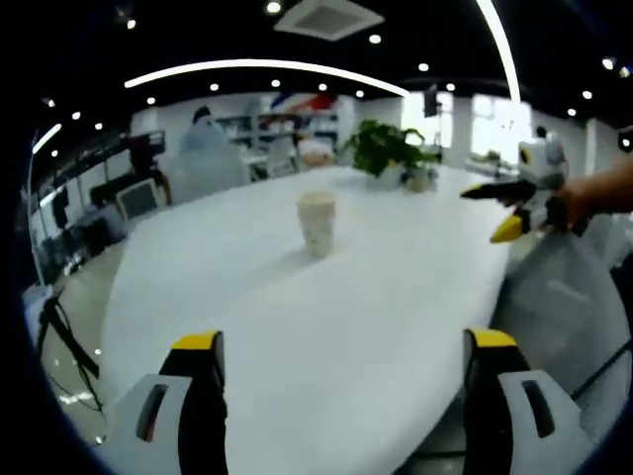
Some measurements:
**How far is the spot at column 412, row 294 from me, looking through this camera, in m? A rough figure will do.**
0.31

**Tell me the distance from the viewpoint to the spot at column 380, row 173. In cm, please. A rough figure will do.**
85

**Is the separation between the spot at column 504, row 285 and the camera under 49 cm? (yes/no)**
yes

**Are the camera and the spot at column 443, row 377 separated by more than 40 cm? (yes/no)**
no

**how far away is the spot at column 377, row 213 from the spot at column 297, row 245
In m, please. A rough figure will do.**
0.28

